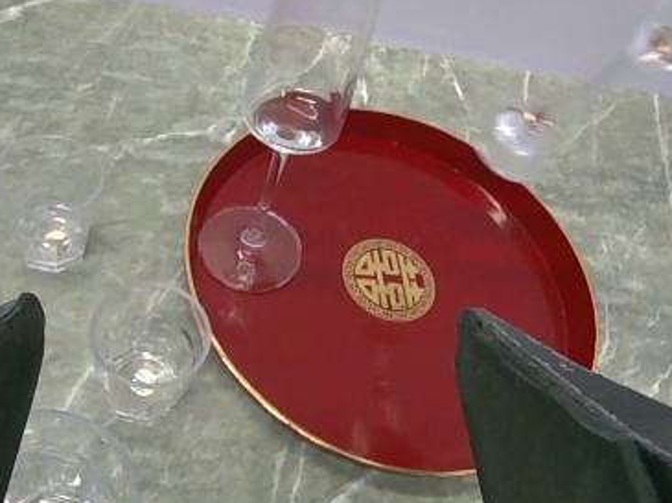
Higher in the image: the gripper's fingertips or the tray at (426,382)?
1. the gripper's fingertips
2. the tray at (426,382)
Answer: 1
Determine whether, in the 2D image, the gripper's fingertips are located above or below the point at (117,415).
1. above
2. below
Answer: 1
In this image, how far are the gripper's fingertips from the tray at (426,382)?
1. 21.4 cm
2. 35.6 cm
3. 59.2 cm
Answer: 2
